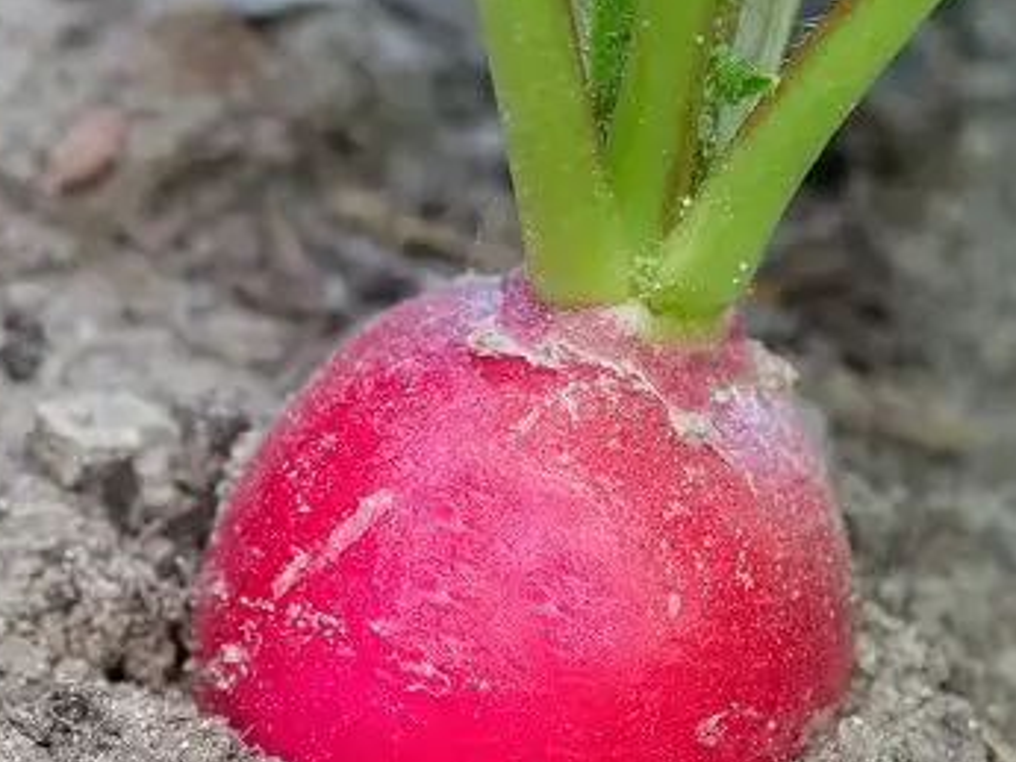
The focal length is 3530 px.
Along the camera's viewing axis, the red radish root at (534,575) is 159 millimetres out.
The depth of the pebble at (101,436) is 185 millimetres.
